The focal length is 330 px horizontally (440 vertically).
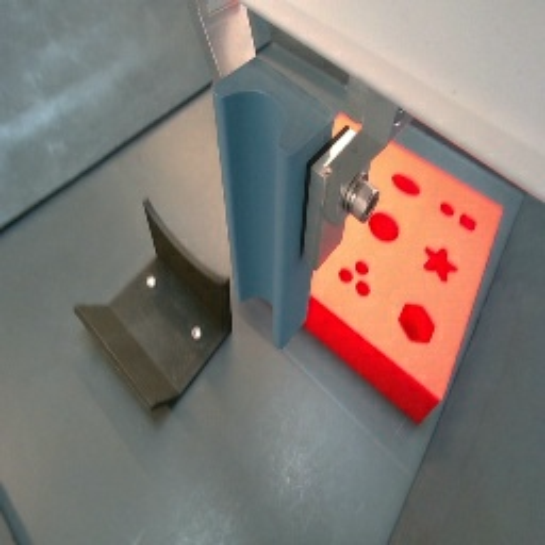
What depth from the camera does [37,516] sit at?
28.0 centimetres

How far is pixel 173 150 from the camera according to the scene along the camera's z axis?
1.646 feet

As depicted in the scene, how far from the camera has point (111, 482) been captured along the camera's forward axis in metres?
0.29

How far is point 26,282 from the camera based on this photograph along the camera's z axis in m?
0.38

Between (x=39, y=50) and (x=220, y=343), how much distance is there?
387mm

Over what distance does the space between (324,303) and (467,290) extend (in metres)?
0.15

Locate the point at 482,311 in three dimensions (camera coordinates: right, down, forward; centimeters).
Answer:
(25.5, 3.5, 38.9)

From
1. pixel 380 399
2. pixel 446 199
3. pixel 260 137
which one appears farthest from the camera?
pixel 446 199

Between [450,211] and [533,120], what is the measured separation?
1.265ft

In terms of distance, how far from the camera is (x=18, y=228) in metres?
0.42

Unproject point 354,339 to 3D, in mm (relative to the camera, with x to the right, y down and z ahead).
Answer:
(87, 49, 326)

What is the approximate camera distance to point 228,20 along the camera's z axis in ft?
0.40

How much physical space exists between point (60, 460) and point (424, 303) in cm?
36.6

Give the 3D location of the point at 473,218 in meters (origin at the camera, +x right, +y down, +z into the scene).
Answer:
(0.249, -0.049, 0.395)

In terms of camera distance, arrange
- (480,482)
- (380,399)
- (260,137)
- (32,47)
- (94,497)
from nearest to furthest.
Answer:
(260,137), (480,482), (94,497), (380,399), (32,47)

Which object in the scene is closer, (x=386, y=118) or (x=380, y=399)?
(x=386, y=118)

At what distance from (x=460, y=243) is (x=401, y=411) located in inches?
6.31

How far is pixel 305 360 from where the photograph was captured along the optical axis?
0.36 m

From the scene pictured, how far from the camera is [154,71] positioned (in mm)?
524

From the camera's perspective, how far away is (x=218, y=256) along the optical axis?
1.358 ft

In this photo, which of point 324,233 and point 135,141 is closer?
point 324,233

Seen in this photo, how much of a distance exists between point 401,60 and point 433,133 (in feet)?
1.80

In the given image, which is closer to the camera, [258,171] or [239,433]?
[258,171]
